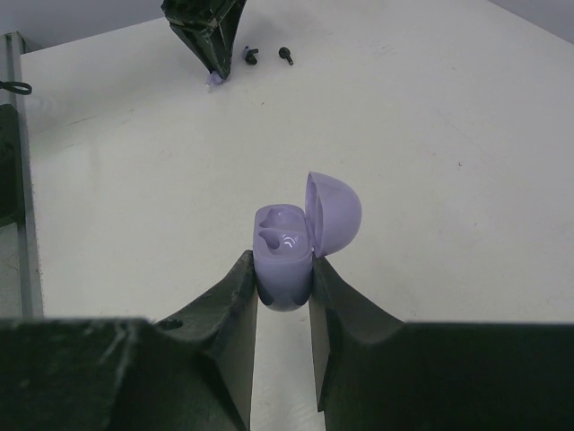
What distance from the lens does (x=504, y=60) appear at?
1.522 ft

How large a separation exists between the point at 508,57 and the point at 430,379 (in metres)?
0.569

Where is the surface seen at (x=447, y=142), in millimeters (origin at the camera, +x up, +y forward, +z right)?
(83, 380, 175)

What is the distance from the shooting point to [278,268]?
115 millimetres

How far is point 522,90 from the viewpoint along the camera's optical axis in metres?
0.427

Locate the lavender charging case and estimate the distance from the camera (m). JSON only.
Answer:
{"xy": [284, 252], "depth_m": 0.122}

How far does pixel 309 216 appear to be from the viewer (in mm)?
131

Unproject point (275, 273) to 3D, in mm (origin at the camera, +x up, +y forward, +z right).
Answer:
(-18, 116, -4)

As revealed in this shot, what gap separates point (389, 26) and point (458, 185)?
1.035 ft

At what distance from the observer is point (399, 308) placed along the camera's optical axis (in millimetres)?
275

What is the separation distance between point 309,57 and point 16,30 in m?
0.487

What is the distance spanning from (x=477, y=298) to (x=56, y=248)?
37.0cm

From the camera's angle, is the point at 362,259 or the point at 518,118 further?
the point at 518,118

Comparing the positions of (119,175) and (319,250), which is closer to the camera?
(319,250)

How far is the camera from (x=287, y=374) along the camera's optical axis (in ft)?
0.822

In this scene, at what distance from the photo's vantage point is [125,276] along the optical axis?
301 millimetres

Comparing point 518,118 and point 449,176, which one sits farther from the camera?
point 518,118

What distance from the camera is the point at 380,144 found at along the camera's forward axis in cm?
38.2
